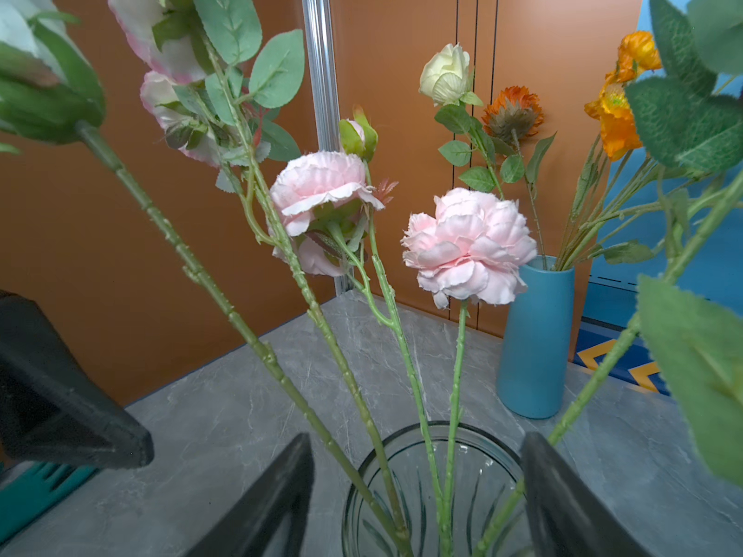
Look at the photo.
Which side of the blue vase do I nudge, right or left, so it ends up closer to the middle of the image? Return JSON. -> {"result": "right"}
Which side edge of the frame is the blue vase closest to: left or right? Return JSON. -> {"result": "right"}
